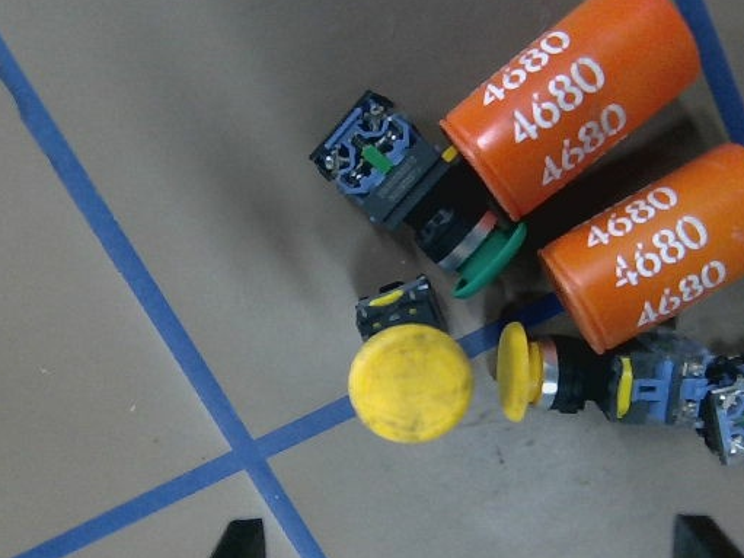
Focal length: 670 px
**Which vertical edge of the picture, right or left, is nearest to the orange cylinder at x=718, y=217?**
right

**If the wrist camera were rolled a full turn about its viewing axis before the shot, which side of the yellow-capped button at x=411, y=383 would the orange cylinder at x=718, y=217 appear on, left or right?**
right

**Trimming the picture strip by strip from its bottom, does the yellow-capped button at x=411, y=383 survive longer than the orange cylinder at x=718, y=217?**
no

